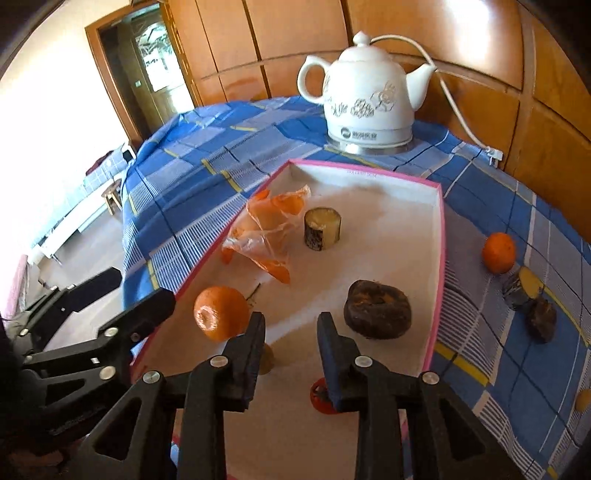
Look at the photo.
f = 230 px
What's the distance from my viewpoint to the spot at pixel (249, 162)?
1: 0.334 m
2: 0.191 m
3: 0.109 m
1: 0.334 m
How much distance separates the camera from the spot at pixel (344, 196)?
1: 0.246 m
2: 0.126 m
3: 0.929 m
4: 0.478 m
1: 0.246 m
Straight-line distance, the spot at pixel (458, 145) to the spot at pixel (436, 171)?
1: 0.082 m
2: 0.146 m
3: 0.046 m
2: 0.146 m
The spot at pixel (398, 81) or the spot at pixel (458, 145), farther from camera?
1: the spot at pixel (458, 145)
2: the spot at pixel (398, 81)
1: the spot at pixel (458, 145)
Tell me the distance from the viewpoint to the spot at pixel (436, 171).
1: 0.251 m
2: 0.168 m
1: 0.251 m
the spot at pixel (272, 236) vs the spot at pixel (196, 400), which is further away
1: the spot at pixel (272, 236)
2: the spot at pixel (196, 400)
1: the spot at pixel (272, 236)
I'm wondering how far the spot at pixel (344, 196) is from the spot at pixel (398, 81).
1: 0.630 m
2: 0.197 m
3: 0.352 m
2: 0.197 m
